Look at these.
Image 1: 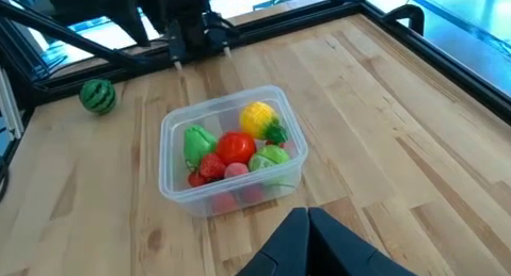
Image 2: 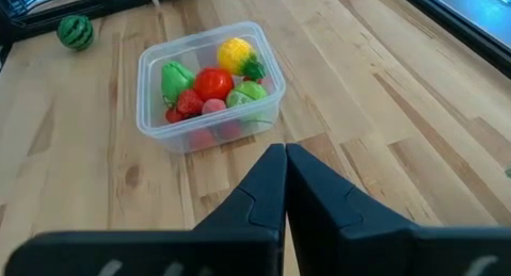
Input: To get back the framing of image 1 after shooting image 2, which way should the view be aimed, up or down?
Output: Up
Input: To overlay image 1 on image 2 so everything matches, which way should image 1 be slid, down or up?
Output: Up
